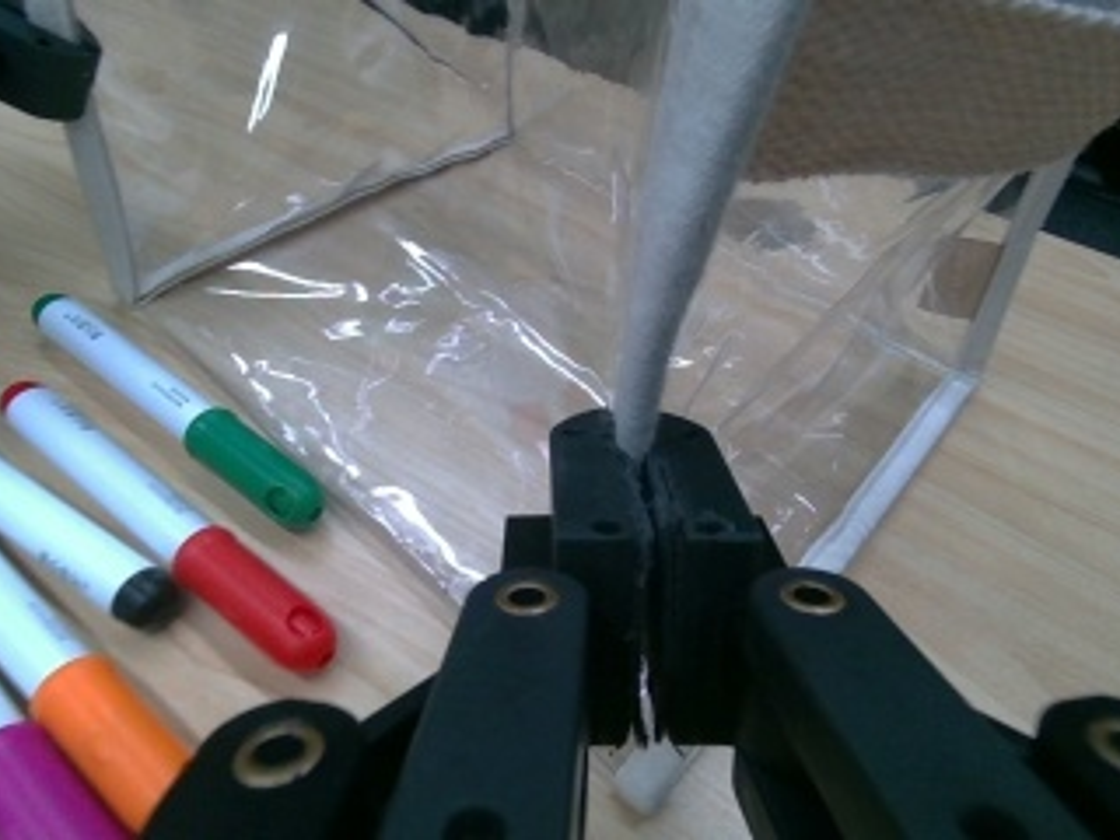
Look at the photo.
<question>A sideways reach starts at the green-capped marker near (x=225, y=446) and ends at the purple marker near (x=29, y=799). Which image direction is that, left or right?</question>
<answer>left</answer>
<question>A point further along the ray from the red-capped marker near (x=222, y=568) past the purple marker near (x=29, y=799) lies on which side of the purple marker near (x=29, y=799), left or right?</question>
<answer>left</answer>
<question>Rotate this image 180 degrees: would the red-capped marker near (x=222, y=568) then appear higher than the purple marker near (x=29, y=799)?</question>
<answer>no</answer>
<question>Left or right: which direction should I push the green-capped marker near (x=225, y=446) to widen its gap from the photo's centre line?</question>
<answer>left</answer>
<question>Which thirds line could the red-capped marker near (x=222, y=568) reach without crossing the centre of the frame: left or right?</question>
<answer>left</answer>
